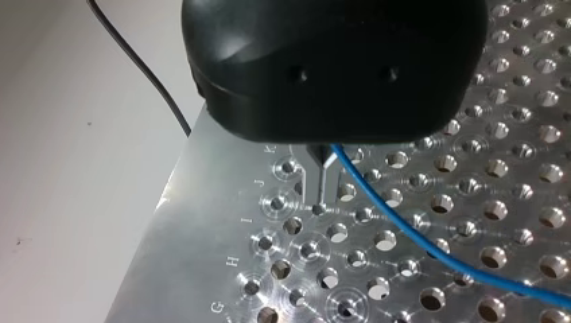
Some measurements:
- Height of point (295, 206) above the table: 0 millimeters
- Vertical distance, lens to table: 165 millimeters
